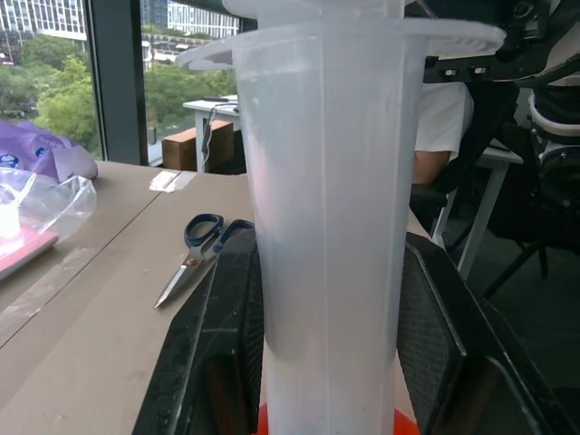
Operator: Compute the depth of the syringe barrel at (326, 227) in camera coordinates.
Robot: Depth: 0.069 m.
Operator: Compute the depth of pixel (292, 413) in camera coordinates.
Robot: Depth: 0.091 m.
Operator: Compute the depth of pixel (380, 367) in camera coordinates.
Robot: Depth: 0.084 m.
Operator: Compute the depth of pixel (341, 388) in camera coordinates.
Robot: Depth: 0.084 m.
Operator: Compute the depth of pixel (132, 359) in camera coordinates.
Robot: Depth: 0.249 m.
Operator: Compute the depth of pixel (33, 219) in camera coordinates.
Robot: Depth: 0.356 m.
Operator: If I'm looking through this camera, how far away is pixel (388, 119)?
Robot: Close to 0.065 m.
